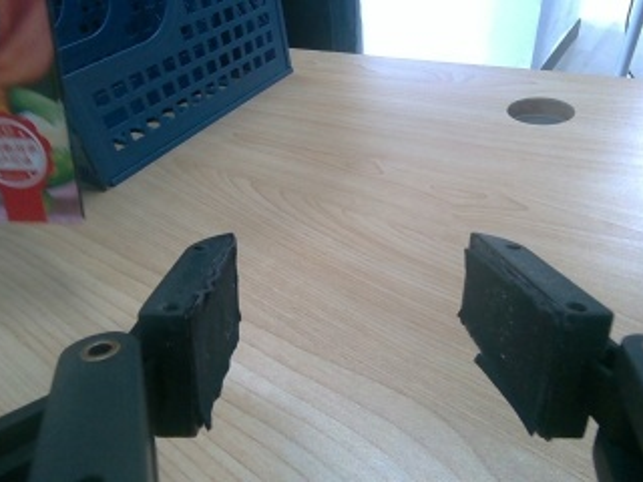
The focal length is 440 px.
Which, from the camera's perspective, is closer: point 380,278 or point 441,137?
point 380,278

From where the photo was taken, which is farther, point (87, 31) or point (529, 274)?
point (87, 31)

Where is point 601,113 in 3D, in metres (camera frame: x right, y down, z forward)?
(0.219, -0.100, 0.342)

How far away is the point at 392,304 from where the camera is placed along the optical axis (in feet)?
0.740

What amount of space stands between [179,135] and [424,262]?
0.264 m

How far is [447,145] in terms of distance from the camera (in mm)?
336

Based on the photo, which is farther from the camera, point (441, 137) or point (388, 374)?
point (441, 137)

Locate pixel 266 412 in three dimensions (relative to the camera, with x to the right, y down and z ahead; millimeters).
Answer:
(-24, 74, 188)

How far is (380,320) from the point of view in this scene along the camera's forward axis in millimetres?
218

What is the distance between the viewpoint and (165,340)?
2.71 inches

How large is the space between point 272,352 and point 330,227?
0.316 feet

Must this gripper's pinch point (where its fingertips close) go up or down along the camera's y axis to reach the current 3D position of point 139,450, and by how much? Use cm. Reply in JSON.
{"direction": "down", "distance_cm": 1.7}

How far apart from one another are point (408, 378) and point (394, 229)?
0.334 ft

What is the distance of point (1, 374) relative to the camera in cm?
22.2

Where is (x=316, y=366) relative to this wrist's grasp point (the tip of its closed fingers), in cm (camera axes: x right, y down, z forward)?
(-0.9, 5.2, 9.1)

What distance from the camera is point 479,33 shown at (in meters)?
1.721

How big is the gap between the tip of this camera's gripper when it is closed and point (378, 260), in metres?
0.141

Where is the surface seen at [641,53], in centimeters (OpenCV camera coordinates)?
(132.7, -77.8, 181.4)

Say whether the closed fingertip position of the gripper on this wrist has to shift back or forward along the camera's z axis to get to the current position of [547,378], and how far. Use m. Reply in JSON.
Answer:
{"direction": "back", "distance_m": 0.040}

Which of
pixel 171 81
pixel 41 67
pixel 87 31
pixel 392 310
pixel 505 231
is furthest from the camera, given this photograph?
pixel 87 31

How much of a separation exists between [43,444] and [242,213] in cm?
25.9

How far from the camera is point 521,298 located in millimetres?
79

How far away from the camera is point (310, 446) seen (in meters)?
0.175

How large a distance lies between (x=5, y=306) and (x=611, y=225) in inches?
14.23

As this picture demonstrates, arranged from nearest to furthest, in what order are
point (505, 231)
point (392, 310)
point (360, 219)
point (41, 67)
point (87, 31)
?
point (41, 67)
point (392, 310)
point (505, 231)
point (360, 219)
point (87, 31)

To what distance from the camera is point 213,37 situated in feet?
1.309
